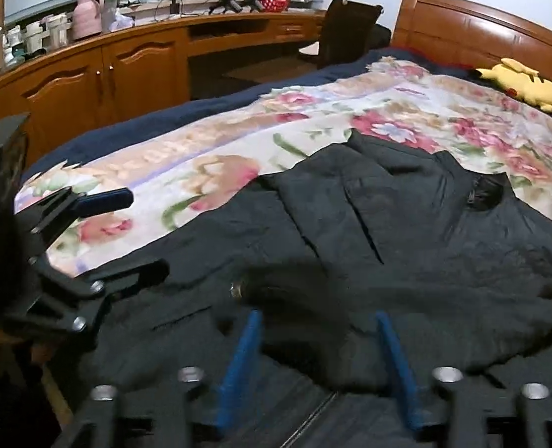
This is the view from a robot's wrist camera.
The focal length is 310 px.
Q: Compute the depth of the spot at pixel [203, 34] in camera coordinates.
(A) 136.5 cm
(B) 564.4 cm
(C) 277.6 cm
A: A
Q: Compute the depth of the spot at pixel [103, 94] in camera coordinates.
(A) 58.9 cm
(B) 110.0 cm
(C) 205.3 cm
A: B
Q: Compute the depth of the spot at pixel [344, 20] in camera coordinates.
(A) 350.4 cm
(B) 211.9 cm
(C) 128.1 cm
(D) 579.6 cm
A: C
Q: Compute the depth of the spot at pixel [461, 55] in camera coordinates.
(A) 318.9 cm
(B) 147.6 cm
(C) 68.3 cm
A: B
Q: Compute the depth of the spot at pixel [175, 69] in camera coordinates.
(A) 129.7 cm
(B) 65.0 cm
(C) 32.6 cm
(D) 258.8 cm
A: A
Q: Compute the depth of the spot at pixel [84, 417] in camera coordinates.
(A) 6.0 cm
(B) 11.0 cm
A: A
